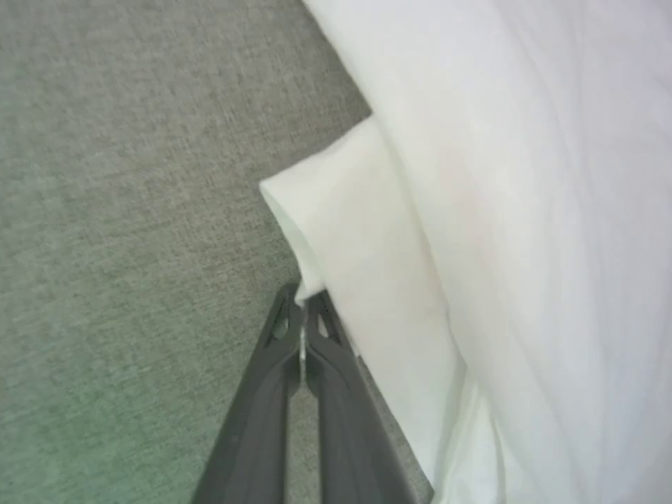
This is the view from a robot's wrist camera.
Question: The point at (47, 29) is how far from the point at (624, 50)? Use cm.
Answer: 21.0 centimetres.

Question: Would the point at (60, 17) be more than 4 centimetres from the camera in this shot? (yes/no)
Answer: Yes.

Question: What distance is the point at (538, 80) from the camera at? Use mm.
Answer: 125 millimetres.

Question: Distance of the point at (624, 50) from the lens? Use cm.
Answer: 14.4 centimetres.

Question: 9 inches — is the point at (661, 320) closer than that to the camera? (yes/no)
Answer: Yes.

